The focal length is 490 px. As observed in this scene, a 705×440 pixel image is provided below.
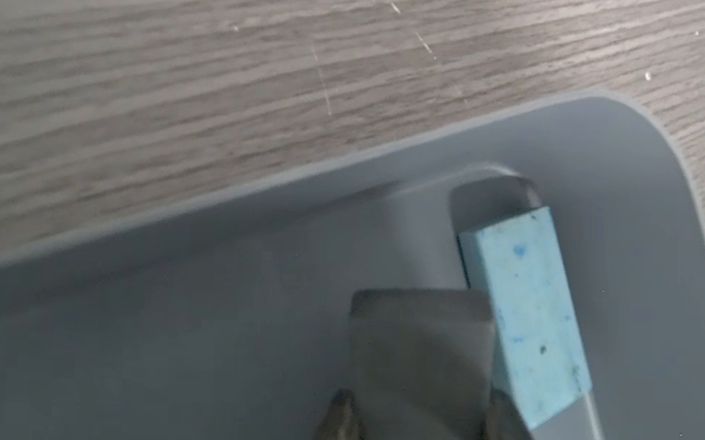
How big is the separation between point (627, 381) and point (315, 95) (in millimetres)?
103

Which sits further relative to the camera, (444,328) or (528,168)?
(528,168)

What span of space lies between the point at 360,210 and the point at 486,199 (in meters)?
0.04

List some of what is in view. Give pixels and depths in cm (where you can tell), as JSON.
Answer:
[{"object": "dark grey eraser", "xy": [419, 354], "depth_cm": 8.0}, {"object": "blue eraser", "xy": [528, 325], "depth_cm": 11.5}, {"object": "box wall", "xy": [676, 195]}]

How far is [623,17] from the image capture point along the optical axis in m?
0.15

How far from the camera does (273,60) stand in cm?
10.6

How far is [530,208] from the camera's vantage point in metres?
0.12

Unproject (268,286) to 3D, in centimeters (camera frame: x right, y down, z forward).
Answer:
(-1.6, 1.2, 10.4)

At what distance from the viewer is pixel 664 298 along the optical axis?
107mm

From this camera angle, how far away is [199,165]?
0.332ft

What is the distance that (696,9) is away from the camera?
16.0cm

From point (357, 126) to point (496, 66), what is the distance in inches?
1.79

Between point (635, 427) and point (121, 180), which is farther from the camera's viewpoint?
point (635, 427)

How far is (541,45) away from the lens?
0.435 ft

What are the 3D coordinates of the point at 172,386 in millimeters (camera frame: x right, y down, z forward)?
(-32, 28, 99)

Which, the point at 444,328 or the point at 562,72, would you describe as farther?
the point at 562,72

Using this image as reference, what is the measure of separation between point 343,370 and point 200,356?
2.9 cm

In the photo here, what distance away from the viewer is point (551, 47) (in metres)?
0.13
